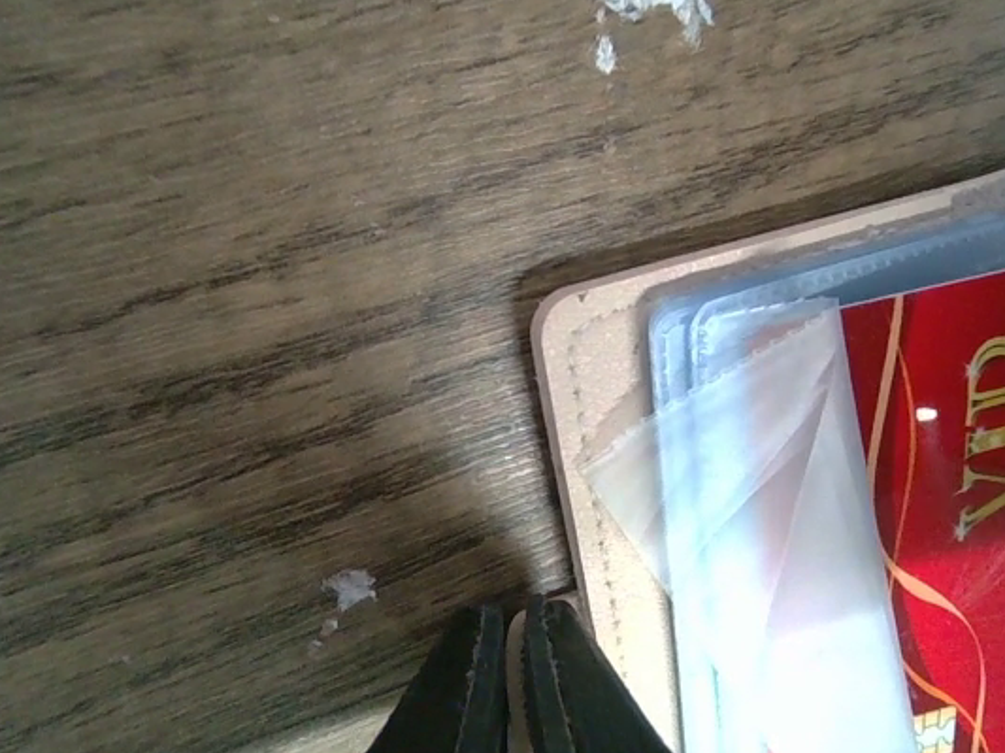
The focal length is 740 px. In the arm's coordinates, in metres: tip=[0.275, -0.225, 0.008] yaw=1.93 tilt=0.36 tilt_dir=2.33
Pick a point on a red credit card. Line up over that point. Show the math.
Red credit card: pixel (979, 374)
Going straight down, the gripper lands at: (515, 644)
Error right in the picture ≈ 0.058 m
Error up in the picture ≈ 0.033 m
Picture right, in the arm's axes = (cos(yaw), sin(yaw)) = (cos(1.93), sin(1.93)) = (-0.352, 0.936)
Picture up, in the arm's axes = (-sin(yaw), cos(yaw)) = (-0.936, -0.352)
Move = error right × picture right + error up × picture up = 0.058 × (-0.352, 0.936) + 0.033 × (-0.936, -0.352) = (-0.051, 0.043) m
Goal = tip + move = (0.275, -0.225) + (-0.051, 0.043) = (0.224, -0.182) m
Length of the move = √((-0.051)² + 0.043²) = 0.067 m
Lined up to begin with (within 0.02 m)? 0.067 ≥ 0.02, so no
